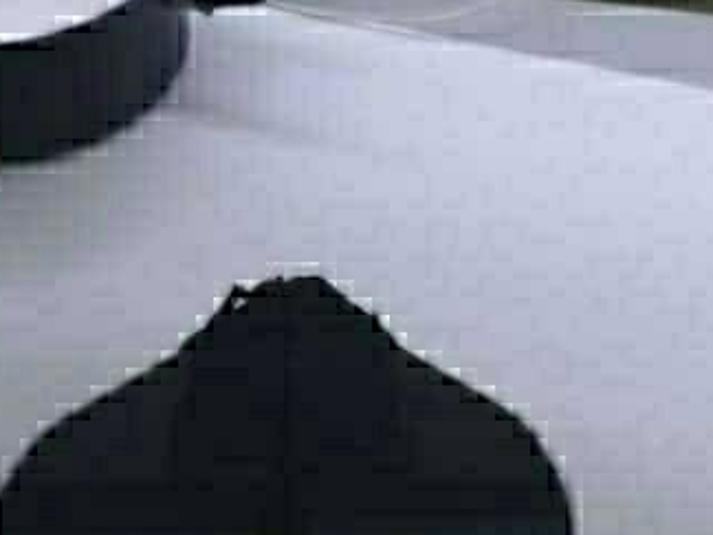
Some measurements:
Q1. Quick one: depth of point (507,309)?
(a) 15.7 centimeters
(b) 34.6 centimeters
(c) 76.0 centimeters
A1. c

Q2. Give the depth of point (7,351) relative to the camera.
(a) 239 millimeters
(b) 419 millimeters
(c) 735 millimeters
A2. c

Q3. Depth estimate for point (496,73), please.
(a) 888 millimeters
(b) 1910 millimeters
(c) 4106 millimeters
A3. a

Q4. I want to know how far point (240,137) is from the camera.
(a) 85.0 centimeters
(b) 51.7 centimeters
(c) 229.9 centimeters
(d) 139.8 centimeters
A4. a

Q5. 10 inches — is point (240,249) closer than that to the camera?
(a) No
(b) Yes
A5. a

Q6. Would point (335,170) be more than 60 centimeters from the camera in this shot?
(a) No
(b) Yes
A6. b

